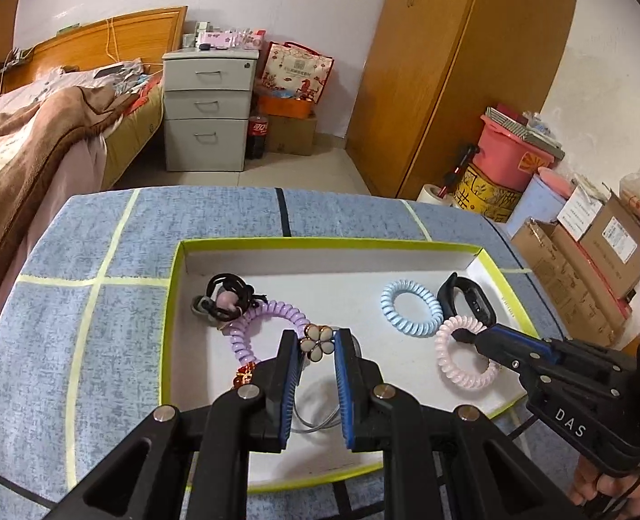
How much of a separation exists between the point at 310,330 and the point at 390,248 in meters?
0.118

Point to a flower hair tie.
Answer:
(318, 346)

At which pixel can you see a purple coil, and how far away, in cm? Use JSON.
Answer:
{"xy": [251, 321], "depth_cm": 17.2}

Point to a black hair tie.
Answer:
(226, 299)

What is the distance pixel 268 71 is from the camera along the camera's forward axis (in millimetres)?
1147

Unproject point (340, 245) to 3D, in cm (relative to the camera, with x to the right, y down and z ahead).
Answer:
(1.5, -1.1, 20.6)

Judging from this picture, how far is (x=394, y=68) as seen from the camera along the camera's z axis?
3.307 feet

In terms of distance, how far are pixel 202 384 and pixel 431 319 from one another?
16.8cm

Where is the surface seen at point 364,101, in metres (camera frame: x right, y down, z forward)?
(0.250, -0.874, 1.346)

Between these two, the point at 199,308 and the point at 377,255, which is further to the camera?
the point at 377,255

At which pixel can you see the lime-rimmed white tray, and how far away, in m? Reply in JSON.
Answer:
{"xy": [175, 299], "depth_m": 0.146}

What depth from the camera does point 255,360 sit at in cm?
15.2

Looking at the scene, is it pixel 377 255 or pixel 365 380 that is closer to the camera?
pixel 365 380

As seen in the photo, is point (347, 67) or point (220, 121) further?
point (347, 67)

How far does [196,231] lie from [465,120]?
1.015 metres

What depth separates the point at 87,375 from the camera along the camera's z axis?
0.373 ft

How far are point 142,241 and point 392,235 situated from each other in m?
0.233

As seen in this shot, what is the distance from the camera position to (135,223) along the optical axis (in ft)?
0.685

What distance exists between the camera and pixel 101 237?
0.616 feet

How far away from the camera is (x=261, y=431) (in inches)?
2.41

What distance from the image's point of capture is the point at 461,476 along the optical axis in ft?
0.145
